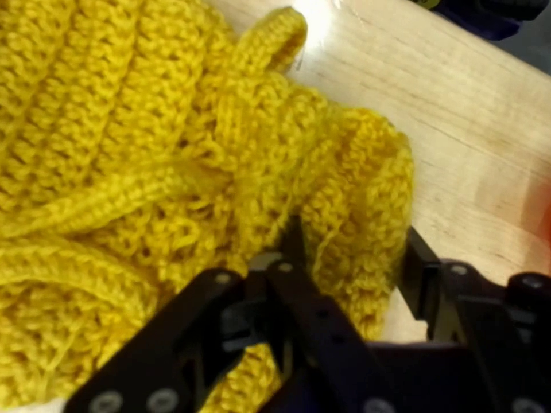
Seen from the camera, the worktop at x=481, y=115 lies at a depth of one hundred ninety-three millimetres.
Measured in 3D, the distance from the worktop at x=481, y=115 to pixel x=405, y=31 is fifty-two millimetres.
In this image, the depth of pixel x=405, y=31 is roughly one hundred eighty-seven millimetres.
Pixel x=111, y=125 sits one hundred sixty millimetres from the camera.
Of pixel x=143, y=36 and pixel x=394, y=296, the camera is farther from pixel x=394, y=296.
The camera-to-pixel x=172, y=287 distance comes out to one hundred fifty-eight millimetres.
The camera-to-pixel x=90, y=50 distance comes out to one hundred fifty-eight millimetres.
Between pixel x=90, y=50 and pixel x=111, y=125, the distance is twenty-nine millimetres.
